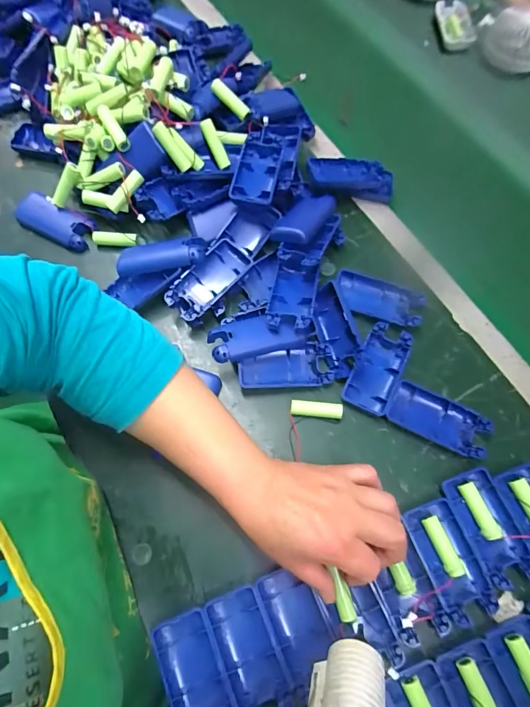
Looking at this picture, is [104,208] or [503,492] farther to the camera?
[104,208]

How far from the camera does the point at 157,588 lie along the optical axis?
0.315m

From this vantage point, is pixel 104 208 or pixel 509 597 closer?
pixel 509 597

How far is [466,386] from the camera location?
397 mm

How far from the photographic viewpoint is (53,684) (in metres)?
0.164

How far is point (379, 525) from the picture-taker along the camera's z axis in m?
0.275

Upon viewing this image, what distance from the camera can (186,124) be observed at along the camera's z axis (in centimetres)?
44.0

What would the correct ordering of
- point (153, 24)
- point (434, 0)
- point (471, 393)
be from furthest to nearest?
point (434, 0), point (153, 24), point (471, 393)

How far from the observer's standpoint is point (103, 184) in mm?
432

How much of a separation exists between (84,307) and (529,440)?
1.386 feet

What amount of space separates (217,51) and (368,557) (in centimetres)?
66.6

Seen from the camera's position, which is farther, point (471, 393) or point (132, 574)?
point (471, 393)

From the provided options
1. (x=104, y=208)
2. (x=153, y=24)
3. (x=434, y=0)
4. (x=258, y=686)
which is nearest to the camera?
(x=258, y=686)

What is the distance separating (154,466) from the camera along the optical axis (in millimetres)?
350

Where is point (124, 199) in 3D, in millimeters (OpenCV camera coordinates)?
(-155, -166, 428)

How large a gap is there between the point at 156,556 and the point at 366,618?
0.186 metres

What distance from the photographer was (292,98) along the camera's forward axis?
524 mm

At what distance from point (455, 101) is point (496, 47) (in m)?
0.084

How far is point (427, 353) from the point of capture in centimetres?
40.9

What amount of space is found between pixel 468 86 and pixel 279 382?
0.538 meters

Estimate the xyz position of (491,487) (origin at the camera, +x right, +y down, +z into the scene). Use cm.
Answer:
(20.4, 12.3, 34.4)

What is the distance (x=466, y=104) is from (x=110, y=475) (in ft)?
2.213

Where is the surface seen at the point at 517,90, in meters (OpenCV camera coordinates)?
(0.352, -0.363, 0.576)
